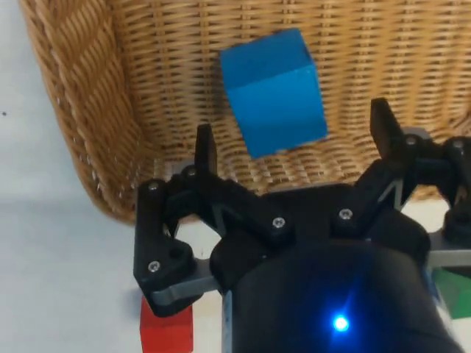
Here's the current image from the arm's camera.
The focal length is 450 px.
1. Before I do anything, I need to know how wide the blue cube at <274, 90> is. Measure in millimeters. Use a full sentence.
A grasp on the blue cube at <274, 90> requires a jaw opening of about 49 millimeters.
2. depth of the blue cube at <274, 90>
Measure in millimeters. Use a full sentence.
The blue cube at <274, 90> sits 241 millimeters from the camera.
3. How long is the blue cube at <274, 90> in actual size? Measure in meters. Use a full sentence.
Taking its longest dimension, the blue cube at <274, 90> measures about 0.068 meters.
